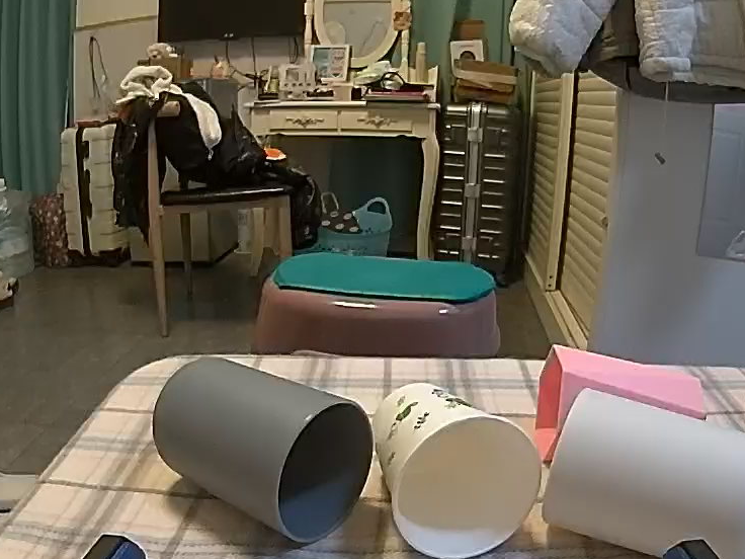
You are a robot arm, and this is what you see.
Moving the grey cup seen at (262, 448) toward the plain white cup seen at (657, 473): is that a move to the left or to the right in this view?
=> right
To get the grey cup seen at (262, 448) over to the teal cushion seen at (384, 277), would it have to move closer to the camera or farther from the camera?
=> farther
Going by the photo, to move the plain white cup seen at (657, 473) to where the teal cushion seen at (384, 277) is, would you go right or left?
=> left
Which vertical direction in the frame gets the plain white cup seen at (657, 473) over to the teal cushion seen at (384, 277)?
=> up
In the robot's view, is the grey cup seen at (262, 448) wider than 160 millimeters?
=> no
